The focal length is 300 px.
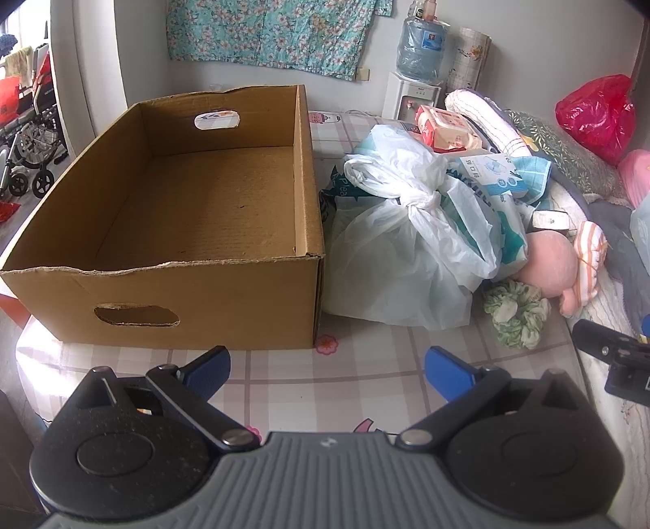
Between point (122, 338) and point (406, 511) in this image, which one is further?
point (122, 338)

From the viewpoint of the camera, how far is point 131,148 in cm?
38.6

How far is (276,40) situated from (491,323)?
2.02 metres

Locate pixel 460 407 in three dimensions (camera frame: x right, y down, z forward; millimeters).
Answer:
(36, 35, 71)

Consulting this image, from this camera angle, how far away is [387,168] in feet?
0.82

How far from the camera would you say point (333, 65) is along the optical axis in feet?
5.00

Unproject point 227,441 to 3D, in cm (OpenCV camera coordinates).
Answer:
(-2.2, 3.7, 5.8)

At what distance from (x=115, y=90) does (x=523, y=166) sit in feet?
6.24

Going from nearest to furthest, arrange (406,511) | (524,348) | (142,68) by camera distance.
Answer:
(406,511), (524,348), (142,68)

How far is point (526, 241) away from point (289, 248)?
0.878 ft

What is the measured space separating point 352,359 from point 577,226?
40.7 cm

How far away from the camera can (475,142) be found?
1.660 feet

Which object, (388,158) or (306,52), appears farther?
(306,52)

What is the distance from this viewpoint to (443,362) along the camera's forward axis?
115 millimetres

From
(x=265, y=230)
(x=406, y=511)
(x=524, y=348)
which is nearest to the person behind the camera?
(x=406, y=511)

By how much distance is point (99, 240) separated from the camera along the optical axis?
1.079ft

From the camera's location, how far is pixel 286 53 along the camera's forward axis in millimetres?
1512

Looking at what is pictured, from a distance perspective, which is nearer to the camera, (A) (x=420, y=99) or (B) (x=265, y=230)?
(B) (x=265, y=230)

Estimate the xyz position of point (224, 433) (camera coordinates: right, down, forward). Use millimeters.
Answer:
(-24, 36, 61)

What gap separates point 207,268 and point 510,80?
7.464 feet

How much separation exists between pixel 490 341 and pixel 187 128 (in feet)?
1.77

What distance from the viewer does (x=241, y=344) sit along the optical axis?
10.07 inches

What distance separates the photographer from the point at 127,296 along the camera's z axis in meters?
0.19
